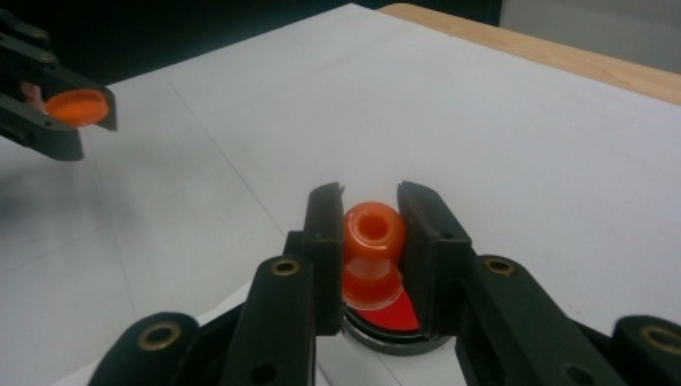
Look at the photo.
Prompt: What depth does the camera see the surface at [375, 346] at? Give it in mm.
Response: The depth is 156 millimetres.

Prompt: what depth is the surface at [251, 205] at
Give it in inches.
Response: It's about 9.5 inches away.

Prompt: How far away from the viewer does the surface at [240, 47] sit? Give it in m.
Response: Roughly 0.444 metres from the viewpoint.

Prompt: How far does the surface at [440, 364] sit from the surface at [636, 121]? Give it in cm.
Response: Roughly 24.2 centimetres in a straight line.

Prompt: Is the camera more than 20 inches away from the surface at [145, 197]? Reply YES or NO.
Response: NO

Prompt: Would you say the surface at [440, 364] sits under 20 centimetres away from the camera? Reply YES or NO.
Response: YES

